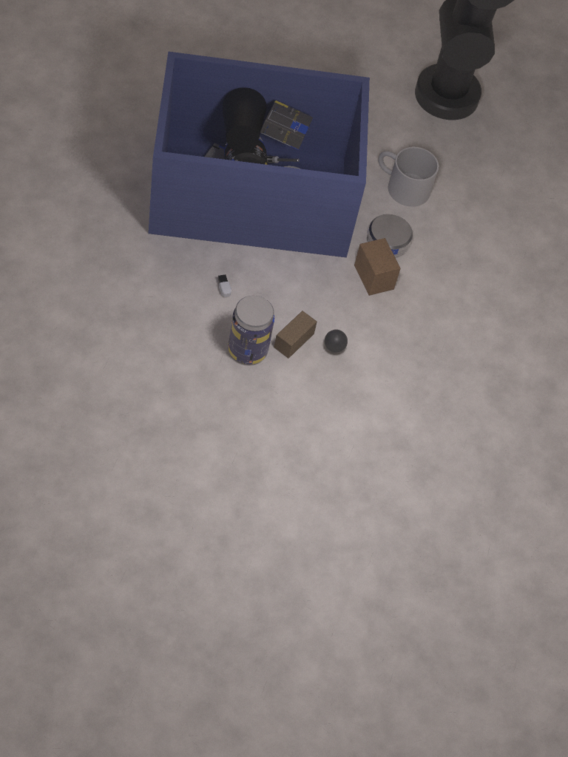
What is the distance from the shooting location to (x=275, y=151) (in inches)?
109.41

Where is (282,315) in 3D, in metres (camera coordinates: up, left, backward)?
(0.117, 0.002, -2.572)

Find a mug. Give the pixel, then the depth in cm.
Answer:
(410,175), 278.7 cm

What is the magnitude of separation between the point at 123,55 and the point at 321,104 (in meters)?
0.47

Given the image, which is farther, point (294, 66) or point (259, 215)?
point (294, 66)

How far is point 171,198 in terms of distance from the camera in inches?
100.16

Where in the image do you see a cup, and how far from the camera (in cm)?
(243, 118), 257.9 cm

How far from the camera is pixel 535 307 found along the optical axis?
2.65 m

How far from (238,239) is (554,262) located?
620mm

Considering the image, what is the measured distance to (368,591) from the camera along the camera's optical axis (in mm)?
2295

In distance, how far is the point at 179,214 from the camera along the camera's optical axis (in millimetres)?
2582

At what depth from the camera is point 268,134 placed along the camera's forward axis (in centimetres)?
260.1

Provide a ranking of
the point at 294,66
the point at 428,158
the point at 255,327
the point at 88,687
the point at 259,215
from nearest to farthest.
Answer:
1. the point at 88,687
2. the point at 255,327
3. the point at 259,215
4. the point at 428,158
5. the point at 294,66

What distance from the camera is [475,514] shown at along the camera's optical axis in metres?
2.40

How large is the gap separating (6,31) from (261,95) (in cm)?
60.2

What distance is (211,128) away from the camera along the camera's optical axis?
2739 millimetres

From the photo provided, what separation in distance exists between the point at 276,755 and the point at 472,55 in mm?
1413

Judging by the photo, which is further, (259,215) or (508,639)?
(259,215)

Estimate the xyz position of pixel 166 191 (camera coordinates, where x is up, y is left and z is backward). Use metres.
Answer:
(0.339, 0.214, -2.529)
